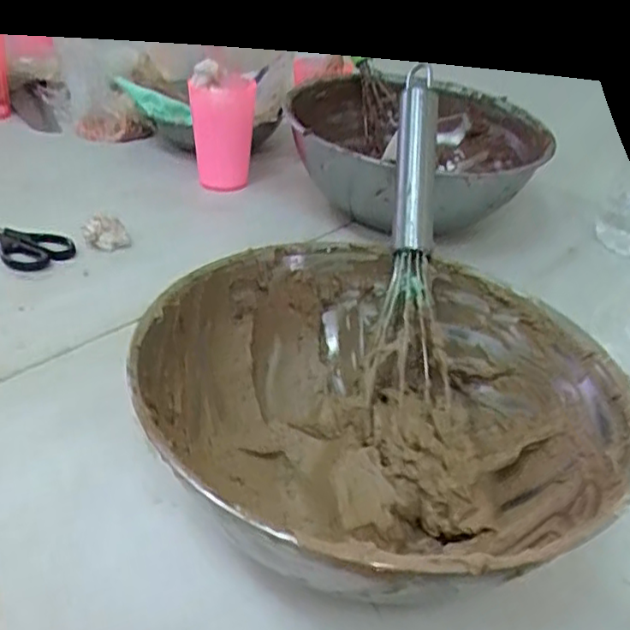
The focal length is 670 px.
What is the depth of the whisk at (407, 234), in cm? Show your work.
Edge pixels: (418, 63), (429, 406)
True span ~ 21.5 cm
Span in the image = sqrt((429 - 418)**2 + (406 - 63)**2) = 343 px
Depth = focal length * true span / span in the image = 670 * 21.5 / 343 = 42.0 cm
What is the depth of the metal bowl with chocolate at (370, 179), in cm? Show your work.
Edge pixels: (283, 109), (554, 155)
True span ~ 26.6 cm
Span in the image = sqrt((554 - 283)**2 + (155 - 109)**2) = 275 px
Depth = focal length * true span / span in the image = 670 * 26.6 / 275 = 64.8 cm
